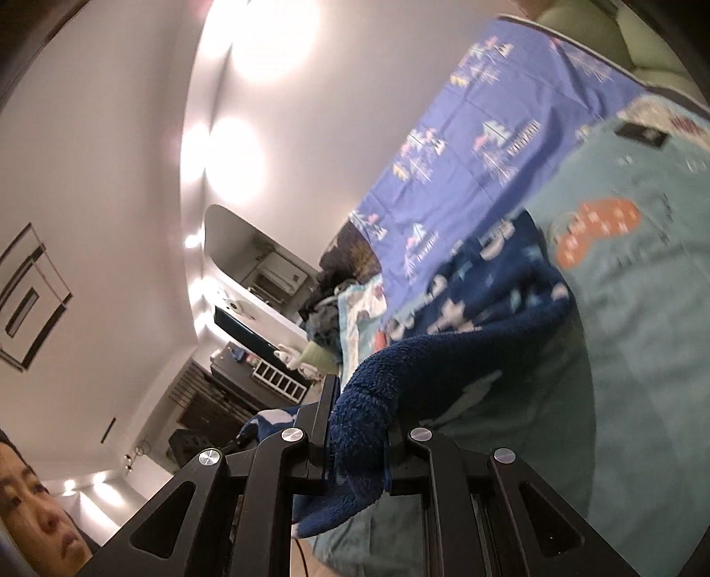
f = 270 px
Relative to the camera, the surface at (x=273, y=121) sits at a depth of 1.4 metres.
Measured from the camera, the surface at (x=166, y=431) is 4.0 metres away.
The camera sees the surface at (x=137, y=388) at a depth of 3.3 metres.
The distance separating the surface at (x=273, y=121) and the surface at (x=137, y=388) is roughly 4.4 metres.
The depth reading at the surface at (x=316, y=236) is 2.0 metres.
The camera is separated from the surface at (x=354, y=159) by 1.4 metres.
